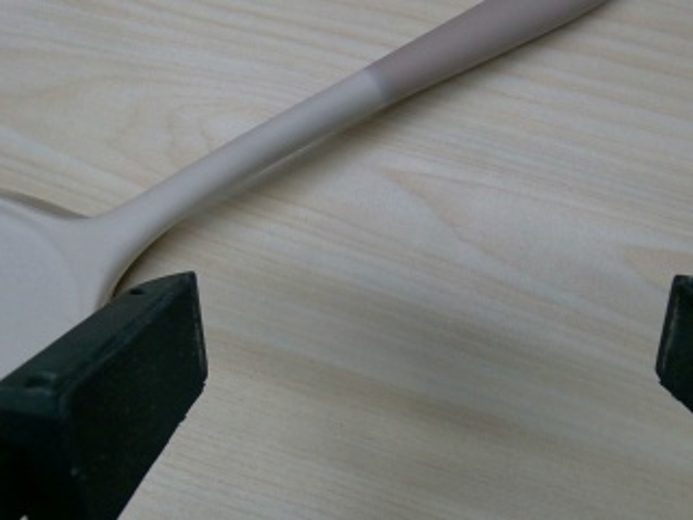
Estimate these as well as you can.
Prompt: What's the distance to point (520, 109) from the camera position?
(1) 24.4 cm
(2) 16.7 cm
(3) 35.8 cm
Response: 2

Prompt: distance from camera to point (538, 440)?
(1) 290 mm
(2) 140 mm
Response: 2

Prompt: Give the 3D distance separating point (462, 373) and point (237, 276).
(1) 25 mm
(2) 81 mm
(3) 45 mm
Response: 2

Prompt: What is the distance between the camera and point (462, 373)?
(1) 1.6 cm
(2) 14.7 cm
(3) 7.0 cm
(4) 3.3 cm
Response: 2

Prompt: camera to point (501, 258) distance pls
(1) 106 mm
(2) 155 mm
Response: 2

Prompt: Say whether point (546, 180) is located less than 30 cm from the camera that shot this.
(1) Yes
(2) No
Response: 1

